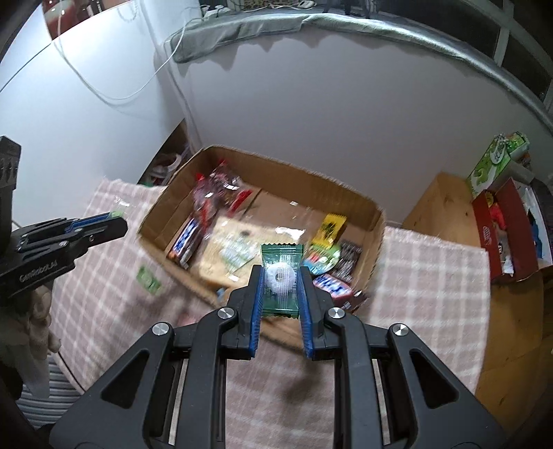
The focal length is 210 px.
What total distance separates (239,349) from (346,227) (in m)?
0.227

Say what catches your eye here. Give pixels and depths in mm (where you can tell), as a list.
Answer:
- white ring sweet (281,276)
- green wrapper (149,279): 257 mm

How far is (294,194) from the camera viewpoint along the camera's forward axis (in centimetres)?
28.1

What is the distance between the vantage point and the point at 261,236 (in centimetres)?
23.4

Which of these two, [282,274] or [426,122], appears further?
[426,122]

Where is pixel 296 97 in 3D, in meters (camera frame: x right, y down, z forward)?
(0.056, -0.351, 0.547)

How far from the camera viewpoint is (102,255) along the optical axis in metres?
0.285

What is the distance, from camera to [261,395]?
17.8 cm

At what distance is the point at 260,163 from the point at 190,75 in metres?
0.531

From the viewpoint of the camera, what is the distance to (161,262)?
0.670 feet

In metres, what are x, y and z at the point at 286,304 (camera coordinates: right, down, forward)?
(0.005, 0.050, 0.116)

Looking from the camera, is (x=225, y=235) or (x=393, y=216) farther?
(x=393, y=216)

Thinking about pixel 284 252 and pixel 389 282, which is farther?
pixel 389 282

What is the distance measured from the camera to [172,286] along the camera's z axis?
0.253 meters

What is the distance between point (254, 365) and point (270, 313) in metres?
0.140

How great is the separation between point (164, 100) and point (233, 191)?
56.1 centimetres

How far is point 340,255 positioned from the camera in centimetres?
23.3

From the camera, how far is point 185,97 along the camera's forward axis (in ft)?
2.002
